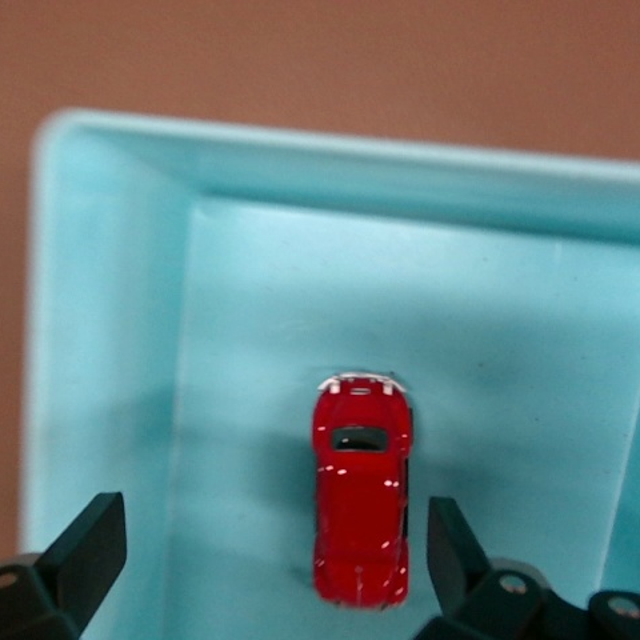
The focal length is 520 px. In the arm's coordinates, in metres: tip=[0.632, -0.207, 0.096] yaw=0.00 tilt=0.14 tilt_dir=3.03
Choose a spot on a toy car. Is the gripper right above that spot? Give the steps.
Toy car: pixel (363, 416)
Where the gripper would land: (308, 443)
Error right in the picture ≈ 0.023 m
Error up in the picture ≈ 0.012 m
Picture right, in the arm's axes = (cos(yaw), sin(yaw)) = (cos(0.00), sin(0.00)) = (1.000, 0.000)
Picture up, in the arm's axes = (-sin(yaw), cos(yaw)) = (0.000, 1.000)
Move = error right × picture right + error up × picture up = 0.023 × (1.000, 0.000) + 0.012 × (0.000, 1.000) = (0.023, 0.012) m
Goal = tip + move = (0.632, -0.207) + (0.023, 0.012) = (0.655, -0.195) m
Length of the move = √(0.023² + 0.012²) = 0.026 m
Lined up (within 0.02 m)? 0.026 ≥ 0.02, so no
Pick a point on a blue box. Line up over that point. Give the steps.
Blue box: pixel (547, 300)
Where the gripper would land: (308, 443)
Error right in the picture ≈ 0.107 m
Error up in the picture ≈ 0.061 m
Picture right, in the arm's axes = (cos(yaw), sin(yaw)) = (cos(0.00), sin(0.00)) = (1.000, 0.000)
Picture up, in the arm's axes = (-sin(yaw), cos(yaw)) = (0.000, 1.000)
Move = error right × picture right + error up × picture up = 0.107 × (1.000, 0.000) + 0.061 × (0.000, 1.000) = (0.107, 0.061) m
Goal = tip + move = (0.632, -0.207) + (0.107, 0.061) = (0.739, -0.146) m
Length of the move = √(0.107² + 0.061²) = 0.123 m
Lined up to begin with (within 0.02 m)? 0.123 ≥ 0.02, so no
